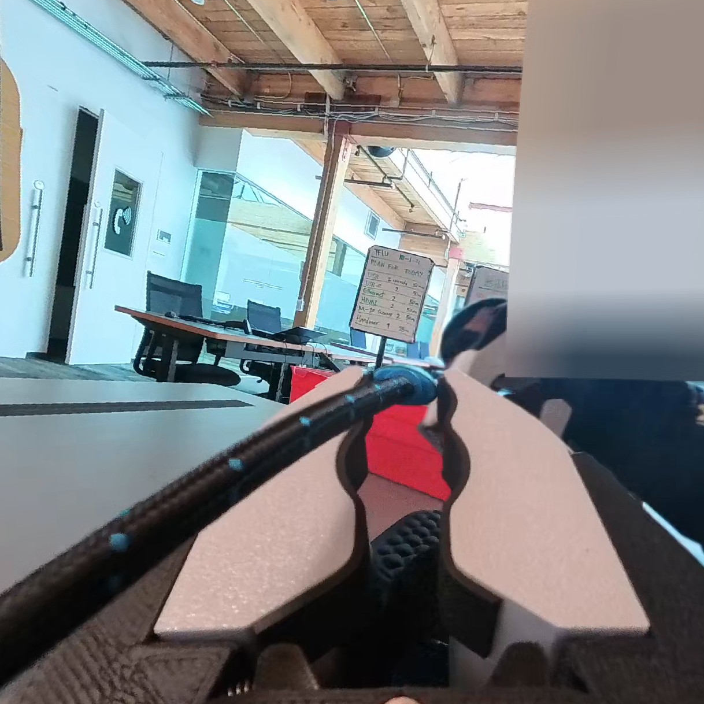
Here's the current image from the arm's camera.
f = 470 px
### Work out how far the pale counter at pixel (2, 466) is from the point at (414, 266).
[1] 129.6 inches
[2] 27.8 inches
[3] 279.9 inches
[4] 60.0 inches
4

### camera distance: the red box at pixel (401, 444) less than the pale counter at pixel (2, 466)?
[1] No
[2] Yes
1

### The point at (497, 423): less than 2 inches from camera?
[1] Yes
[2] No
2

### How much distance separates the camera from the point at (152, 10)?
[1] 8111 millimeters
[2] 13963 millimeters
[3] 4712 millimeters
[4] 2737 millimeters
3

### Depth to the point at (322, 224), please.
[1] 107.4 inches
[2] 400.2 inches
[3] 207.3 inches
3

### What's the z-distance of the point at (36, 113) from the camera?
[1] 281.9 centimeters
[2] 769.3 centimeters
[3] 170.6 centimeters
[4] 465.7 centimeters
4

